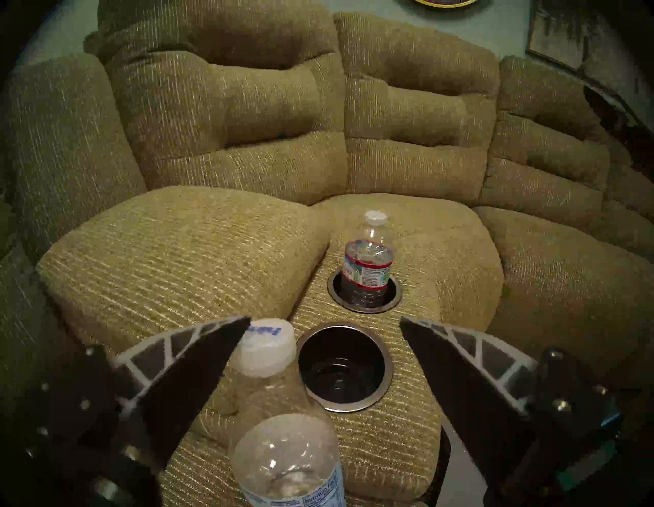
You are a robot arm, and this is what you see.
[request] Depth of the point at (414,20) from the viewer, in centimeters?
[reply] The point at (414,20) sits about 110.0 centimeters away.
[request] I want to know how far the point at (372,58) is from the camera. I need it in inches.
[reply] It's roughly 30.8 inches from the lens.
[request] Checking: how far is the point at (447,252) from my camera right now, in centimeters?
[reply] That's 57.9 centimeters.
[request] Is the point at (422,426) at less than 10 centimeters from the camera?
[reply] No
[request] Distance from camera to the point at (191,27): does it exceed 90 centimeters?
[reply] No
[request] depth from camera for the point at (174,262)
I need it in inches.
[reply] Close to 9.4 inches.
